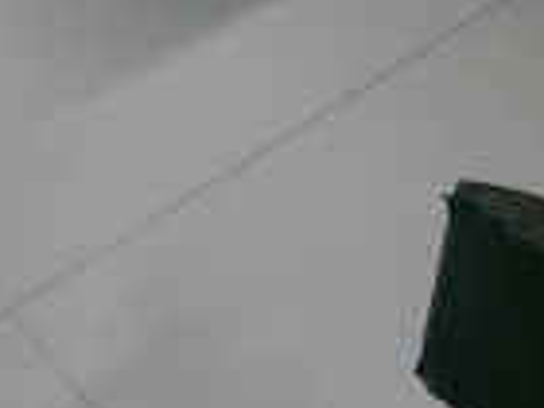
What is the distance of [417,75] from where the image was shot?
0.24m

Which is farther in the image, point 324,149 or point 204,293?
point 324,149

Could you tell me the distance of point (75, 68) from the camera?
0.21 m

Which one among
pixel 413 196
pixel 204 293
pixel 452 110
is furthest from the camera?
pixel 452 110

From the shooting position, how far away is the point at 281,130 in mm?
213

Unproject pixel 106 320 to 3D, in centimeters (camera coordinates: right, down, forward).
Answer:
(-3.3, 2.3, 16.5)

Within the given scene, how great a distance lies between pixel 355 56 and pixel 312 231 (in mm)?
62

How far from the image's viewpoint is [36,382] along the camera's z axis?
0.15 m

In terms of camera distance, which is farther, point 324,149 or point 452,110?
point 452,110

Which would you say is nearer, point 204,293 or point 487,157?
point 204,293

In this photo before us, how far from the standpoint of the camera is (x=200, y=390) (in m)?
0.16

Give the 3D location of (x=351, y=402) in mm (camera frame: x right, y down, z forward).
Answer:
(15, 39, 171)

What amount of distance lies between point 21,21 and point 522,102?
131mm

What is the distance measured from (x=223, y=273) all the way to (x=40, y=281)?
3.9 cm

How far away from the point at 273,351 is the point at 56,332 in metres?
0.04

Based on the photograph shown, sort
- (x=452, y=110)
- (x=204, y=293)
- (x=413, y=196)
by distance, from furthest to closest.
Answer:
1. (x=452, y=110)
2. (x=413, y=196)
3. (x=204, y=293)

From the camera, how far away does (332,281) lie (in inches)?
7.40

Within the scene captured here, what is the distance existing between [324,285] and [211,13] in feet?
0.28

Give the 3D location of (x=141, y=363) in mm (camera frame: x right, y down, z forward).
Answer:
(-25, 31, 162)

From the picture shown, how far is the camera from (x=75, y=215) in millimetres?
180

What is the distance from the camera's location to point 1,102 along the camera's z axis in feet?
0.64

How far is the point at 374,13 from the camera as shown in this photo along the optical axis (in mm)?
250
